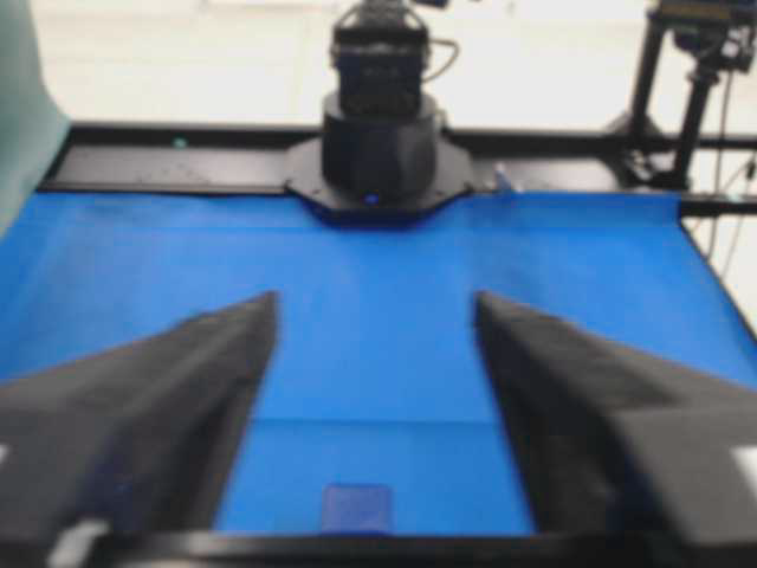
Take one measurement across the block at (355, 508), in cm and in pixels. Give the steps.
Actual span ≈ 3.8 cm
Endpoints: (322, 508), (392, 508)
Apparent span = 392 - 322 = 70 px
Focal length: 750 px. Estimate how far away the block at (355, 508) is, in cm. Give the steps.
Distance = focal length · actual span / apparent span = 750 · 3.8 / 70 = 40.7 cm
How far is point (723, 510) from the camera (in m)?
0.087
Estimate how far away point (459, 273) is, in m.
0.673
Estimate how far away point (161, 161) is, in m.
0.861
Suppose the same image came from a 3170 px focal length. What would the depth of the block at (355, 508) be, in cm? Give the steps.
Distance = focal length · actual span / apparent span = 3170 · 3.8 / 70 = 172.1 cm
